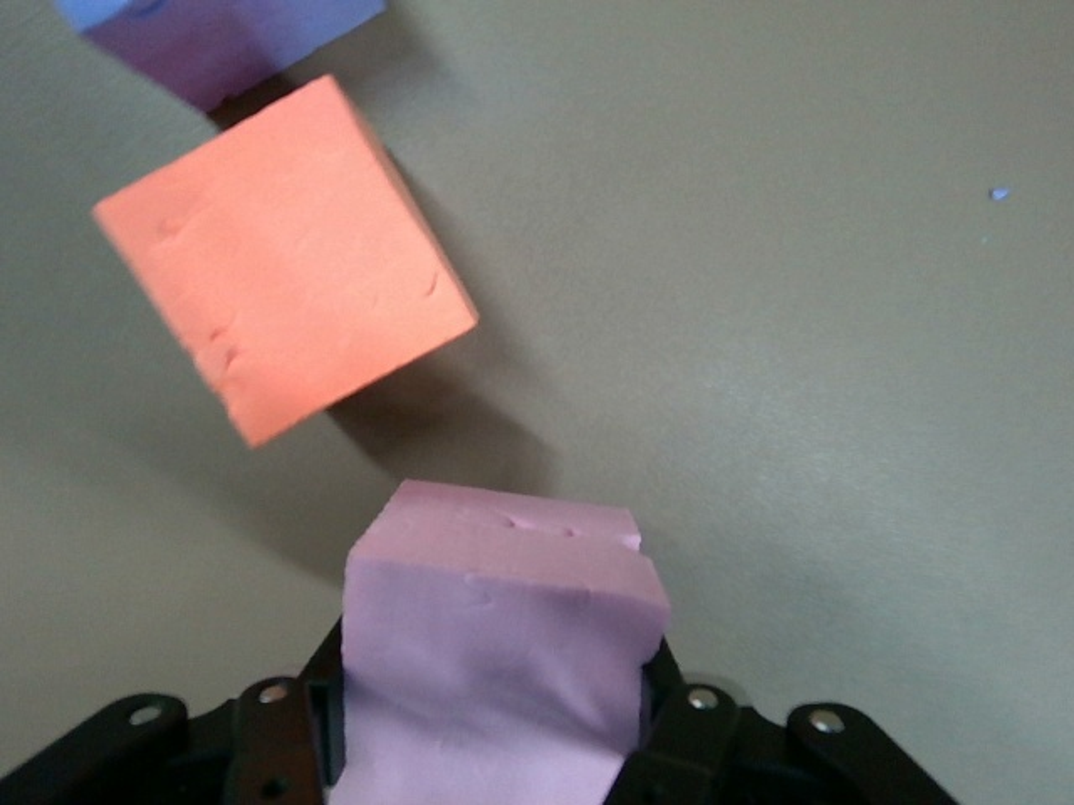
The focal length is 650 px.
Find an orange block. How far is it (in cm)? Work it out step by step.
Position in the image: (281, 247)
Edges: (214, 139), (357, 390)
Apparent span = √((357 - 214)² + (390 - 139)²) = 289 px
Physical span ≈ 6.1 cm
Distance = focal length × physical span / apparent span = 650 × 6.1 / 289 = 13.7 cm
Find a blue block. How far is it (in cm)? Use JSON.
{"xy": [207, 49], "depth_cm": 16.0}
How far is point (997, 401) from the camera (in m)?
0.223
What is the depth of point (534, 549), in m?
0.137
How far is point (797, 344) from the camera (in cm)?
21.5
